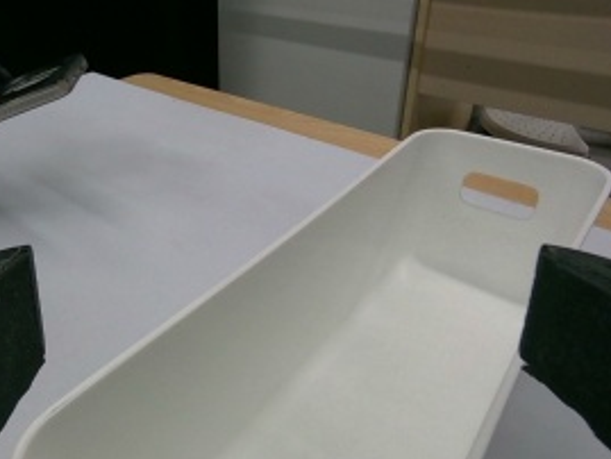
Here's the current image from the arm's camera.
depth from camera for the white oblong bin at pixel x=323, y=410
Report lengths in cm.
24.3cm
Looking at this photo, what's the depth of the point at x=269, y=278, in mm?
203mm
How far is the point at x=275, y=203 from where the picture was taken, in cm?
41.0cm
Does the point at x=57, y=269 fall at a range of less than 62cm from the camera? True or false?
True
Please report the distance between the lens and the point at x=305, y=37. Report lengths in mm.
1632mm
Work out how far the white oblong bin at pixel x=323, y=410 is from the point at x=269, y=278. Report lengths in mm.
82mm
